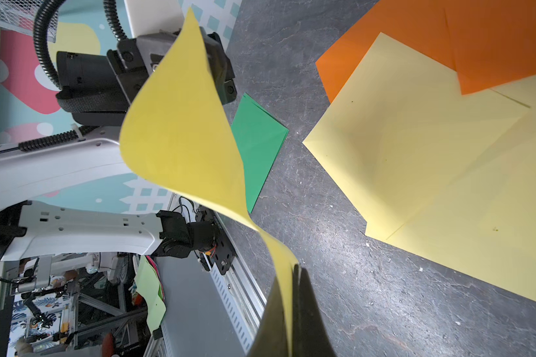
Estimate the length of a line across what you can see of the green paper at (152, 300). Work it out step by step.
Physical size ~ 24.3 cm
Edge pixels: (140, 260), (160, 323)
Size in pixels = sqrt((160 - 140)**2 + (323 - 260)**2) = 66 px
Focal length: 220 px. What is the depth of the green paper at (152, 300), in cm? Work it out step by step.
Distance = focal length * physical size / size in pixels = 220 * 24.3 / 66 = 81.0 cm
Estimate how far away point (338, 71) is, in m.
0.355
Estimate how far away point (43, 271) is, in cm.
71.2
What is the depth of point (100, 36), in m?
0.497
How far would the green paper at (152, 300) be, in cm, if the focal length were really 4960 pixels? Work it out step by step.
Distance = focal length * physical size / size in pixels = 4960 * 24.3 / 66 = 1826.2 cm
